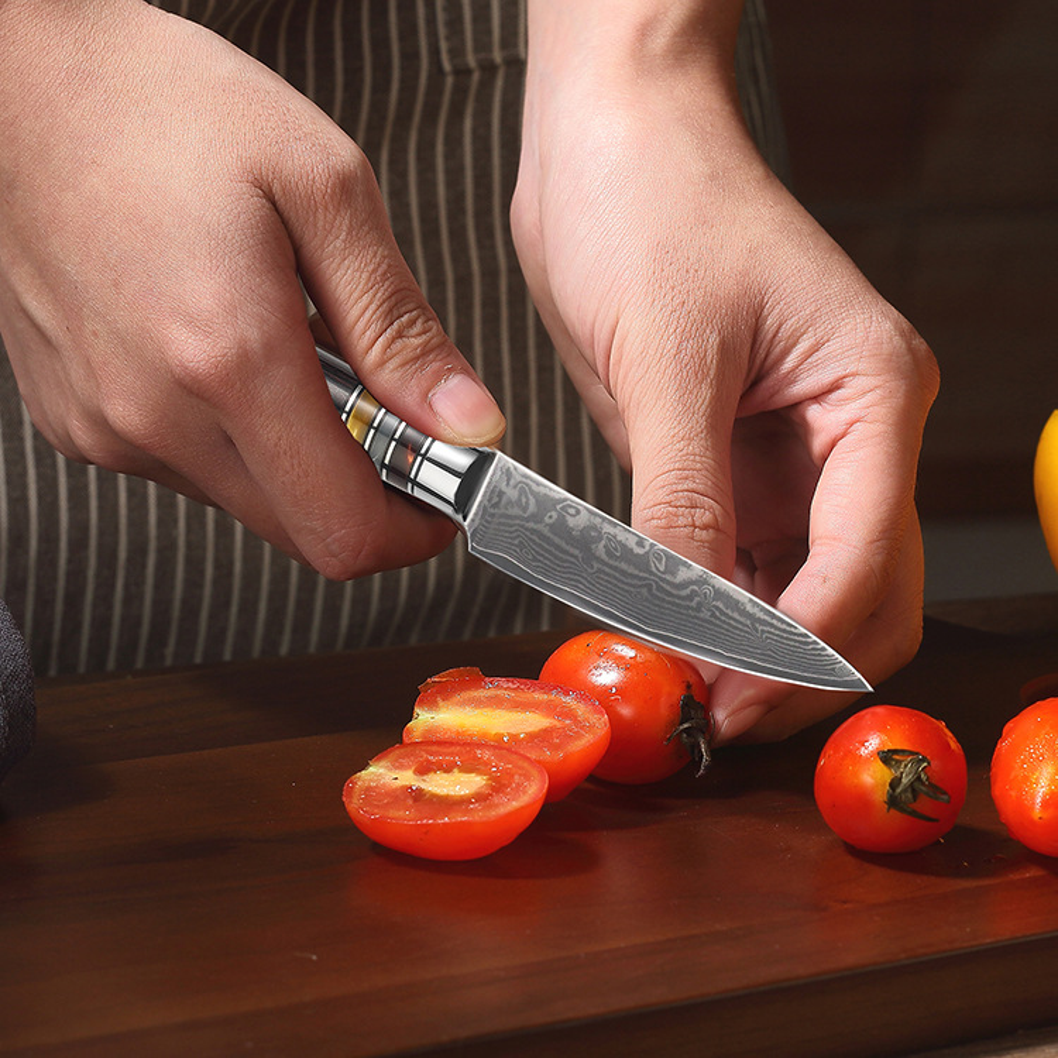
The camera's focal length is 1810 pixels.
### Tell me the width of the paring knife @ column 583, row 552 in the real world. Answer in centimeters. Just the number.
2.0

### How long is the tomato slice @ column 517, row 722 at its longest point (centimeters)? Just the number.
4.1

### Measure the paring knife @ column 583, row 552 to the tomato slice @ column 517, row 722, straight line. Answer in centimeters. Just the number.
3.8

